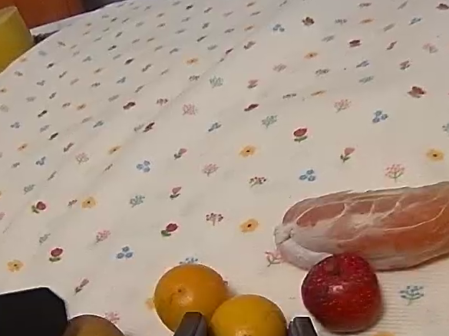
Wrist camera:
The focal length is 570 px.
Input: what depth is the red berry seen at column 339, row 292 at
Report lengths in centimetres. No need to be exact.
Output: 17 cm
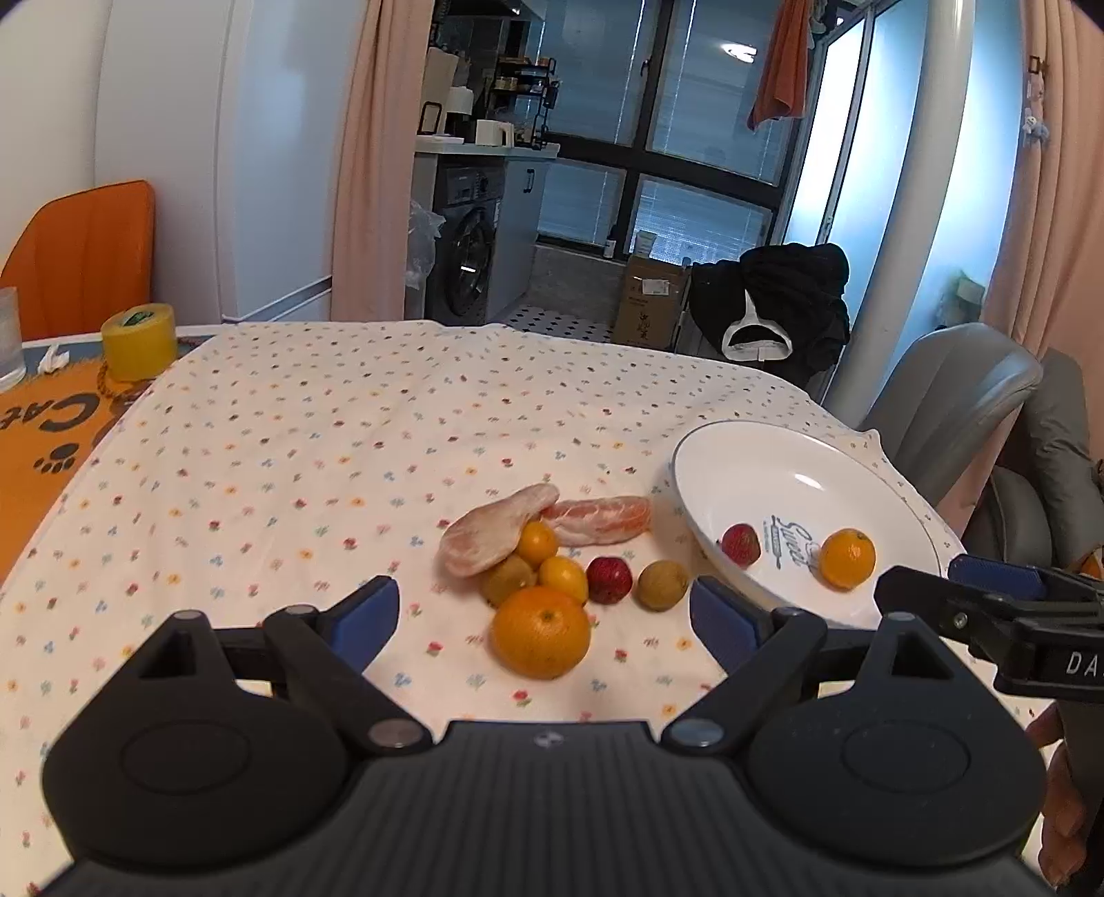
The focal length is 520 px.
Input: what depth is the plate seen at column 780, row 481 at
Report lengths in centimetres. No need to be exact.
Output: 37 cm
